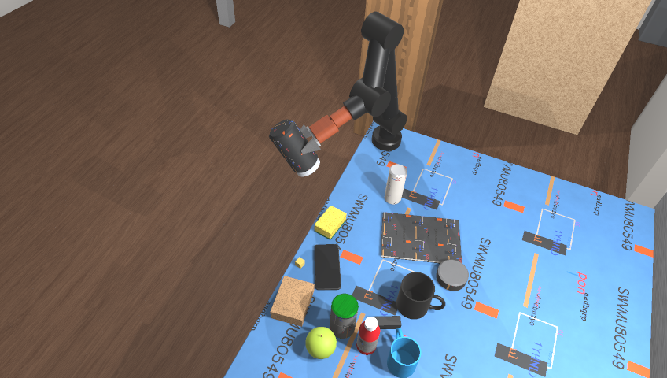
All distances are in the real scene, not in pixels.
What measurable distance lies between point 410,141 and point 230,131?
1406 mm

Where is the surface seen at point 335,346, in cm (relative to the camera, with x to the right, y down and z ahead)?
(0.5, 38.3, 125.9)

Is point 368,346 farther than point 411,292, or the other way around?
point 411,292

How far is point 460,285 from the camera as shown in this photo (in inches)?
55.06

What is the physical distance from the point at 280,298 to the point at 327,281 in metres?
0.145

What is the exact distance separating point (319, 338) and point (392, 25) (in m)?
0.810

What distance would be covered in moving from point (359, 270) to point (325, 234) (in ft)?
0.487

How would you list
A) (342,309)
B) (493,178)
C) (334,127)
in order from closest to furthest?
(342,309) < (334,127) < (493,178)

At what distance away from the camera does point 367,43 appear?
248.2 cm

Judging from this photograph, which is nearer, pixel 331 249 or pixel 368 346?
pixel 368 346

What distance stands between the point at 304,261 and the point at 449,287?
1.332ft

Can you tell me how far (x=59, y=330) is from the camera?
2.110m

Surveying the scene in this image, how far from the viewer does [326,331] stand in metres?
1.260

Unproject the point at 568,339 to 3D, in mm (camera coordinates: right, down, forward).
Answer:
(612, 390, 1344)

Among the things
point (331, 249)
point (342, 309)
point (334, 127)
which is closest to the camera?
point (342, 309)

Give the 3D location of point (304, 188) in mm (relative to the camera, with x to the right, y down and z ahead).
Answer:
(-152, -2, 2659)

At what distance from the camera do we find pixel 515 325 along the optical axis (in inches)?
53.64

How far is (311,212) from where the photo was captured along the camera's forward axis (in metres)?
2.561

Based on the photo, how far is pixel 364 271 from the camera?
4.760 ft

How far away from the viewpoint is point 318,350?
1235 millimetres

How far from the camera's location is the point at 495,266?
4.854 feet

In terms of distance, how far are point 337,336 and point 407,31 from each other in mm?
1540
